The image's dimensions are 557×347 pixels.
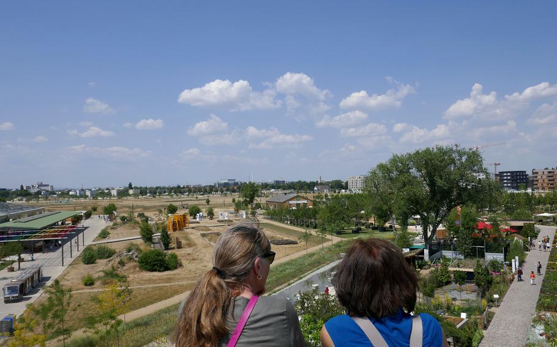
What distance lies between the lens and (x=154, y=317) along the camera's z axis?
56.1ft

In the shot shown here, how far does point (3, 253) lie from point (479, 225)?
119 ft

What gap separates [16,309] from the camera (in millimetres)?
18875

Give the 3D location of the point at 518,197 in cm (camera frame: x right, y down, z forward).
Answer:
(3628, 357, 5934)

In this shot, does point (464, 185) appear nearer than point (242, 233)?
No

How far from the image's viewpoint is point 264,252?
2.20 m

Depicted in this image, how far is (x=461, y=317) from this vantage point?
14750 mm

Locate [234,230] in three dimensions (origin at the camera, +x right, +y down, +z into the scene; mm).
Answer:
(-248, 321, 2225)

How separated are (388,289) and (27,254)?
4166 cm

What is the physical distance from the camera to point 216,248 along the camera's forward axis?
7.27ft

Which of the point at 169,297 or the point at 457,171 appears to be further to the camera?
the point at 457,171

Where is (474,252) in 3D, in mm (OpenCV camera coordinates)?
(14458, 5842, 28891)

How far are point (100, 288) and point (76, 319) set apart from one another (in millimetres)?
6036

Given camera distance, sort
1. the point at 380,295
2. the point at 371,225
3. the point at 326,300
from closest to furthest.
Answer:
the point at 380,295
the point at 326,300
the point at 371,225

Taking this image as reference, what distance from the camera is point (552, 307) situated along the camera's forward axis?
55.1ft

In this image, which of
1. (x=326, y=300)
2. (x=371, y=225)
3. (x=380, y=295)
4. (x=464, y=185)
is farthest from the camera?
(x=371, y=225)

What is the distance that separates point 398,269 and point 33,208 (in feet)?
235

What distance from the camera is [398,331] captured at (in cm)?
201

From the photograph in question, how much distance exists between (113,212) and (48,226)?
23.5 meters

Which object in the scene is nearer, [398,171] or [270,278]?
[270,278]

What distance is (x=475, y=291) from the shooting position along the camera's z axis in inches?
811

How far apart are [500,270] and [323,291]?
1096cm

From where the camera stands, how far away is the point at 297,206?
65.9 meters
